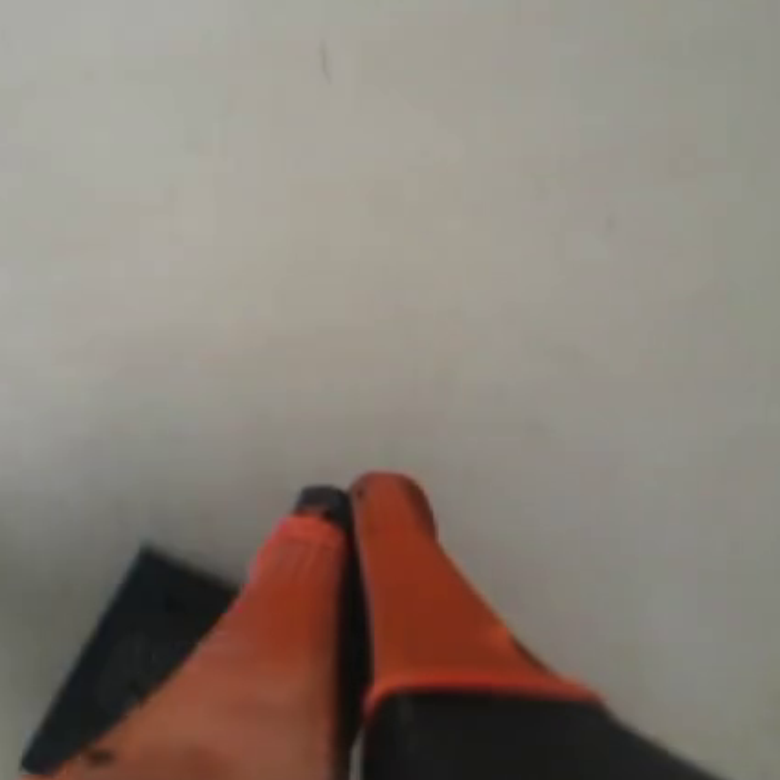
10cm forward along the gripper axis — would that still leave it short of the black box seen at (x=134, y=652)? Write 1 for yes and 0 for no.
1
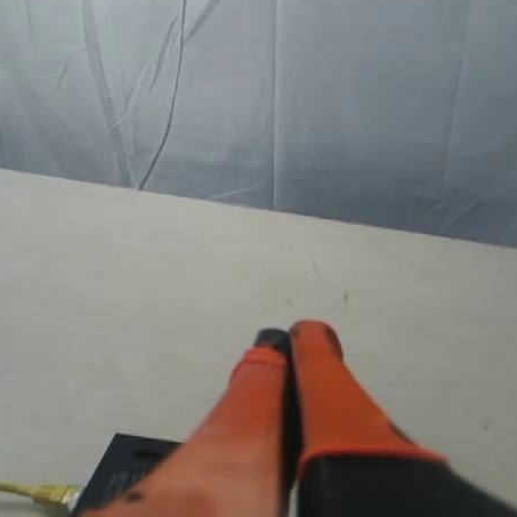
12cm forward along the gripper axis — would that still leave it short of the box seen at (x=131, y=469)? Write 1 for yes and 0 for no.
1
